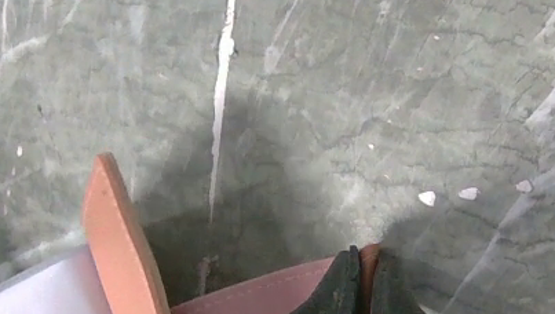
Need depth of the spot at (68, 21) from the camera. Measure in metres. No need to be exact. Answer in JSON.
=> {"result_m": 0.22}
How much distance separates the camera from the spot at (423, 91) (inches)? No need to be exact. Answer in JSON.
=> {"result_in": 5}
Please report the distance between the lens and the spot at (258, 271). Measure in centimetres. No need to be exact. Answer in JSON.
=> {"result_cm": 18}
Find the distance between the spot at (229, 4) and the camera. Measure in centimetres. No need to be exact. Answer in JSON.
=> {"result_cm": 17}
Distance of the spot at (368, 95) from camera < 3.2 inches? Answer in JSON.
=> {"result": false}
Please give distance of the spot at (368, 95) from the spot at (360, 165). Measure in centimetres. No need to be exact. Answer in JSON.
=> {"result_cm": 2}
